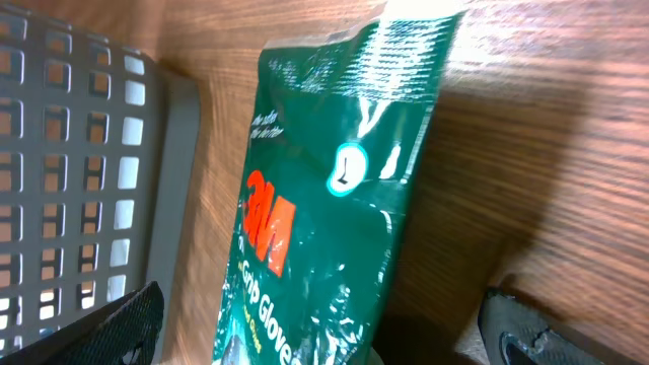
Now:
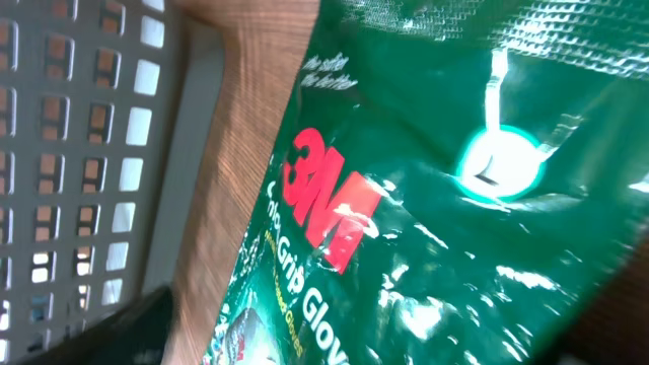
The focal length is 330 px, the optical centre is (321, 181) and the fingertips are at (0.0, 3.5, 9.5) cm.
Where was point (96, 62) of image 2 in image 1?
[89, 123]
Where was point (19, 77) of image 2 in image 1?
[25, 144]
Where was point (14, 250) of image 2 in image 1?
[24, 290]
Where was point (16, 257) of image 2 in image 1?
[25, 296]
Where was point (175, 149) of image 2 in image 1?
[162, 188]
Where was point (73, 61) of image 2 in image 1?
[69, 125]
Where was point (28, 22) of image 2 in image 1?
[31, 99]
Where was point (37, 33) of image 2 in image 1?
[38, 107]
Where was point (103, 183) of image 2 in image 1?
[100, 224]
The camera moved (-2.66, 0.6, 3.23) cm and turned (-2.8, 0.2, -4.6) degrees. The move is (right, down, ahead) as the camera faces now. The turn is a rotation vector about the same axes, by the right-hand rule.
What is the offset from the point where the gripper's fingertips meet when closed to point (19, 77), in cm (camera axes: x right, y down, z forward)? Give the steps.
In image 1: (25, 144)
Lens distortion: small
With the camera's turn undone = (25, 144) rotated by (2.8, -0.2, 4.6) degrees = (25, 103)
Disparity in y = 103 - 77 = 26 px
Pixels from centre = 103 - 181 = -78 px
Depth = (focal length × move down - pixels from centre × move ahead) / disparity = (330 × 0.6 - (-78) × 3.23) / 26 = (198 - (-251.94)) / 26 = 449.94 / 26 = 17.3 cm
Right of the camera ≈ -16.0 cm
Down from the camera ≈ -5.5 cm
Offset = (right, down, depth) - fingertips = (-16.0, -5.5, 17.3) - (0.0, 3.5, 9.5) = (-16.0, -9.0, 7.8) cm
Between the fingers? no
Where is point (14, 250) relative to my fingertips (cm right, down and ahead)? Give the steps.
In image 1: (24, 290)
Lens distortion: small
With the camera's turn undone = (24, 290) rotated by (2.8, -0.2, 4.6) degrees = (19, 249)
Disparity in x = 19 - 14 = 5 px, too small to triangulate
Estimated depth ≈ 20.8 cm
Right of the camera ≈ -19.6 cm
Down from the camera ≈ 4.4 cm
Offset = (right, down, depth) - fingertips = (-19.6, 4.4, 20.8) - (0.0, 3.5, 9.5) = (-19.6, 0.9, 11.3) cm
Between the fingers? no
